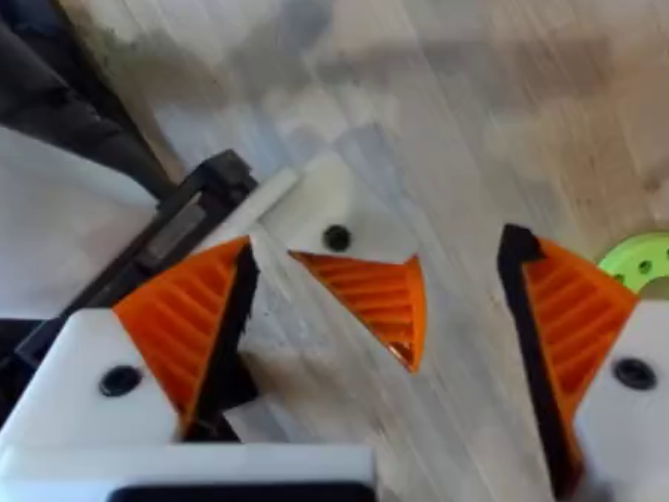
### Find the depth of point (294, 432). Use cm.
44.1 cm

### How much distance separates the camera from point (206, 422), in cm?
12.7 cm

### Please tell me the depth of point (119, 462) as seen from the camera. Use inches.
4.2 in

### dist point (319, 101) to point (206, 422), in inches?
10.9 in

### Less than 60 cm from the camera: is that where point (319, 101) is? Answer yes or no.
yes

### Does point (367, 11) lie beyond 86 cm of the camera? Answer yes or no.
no

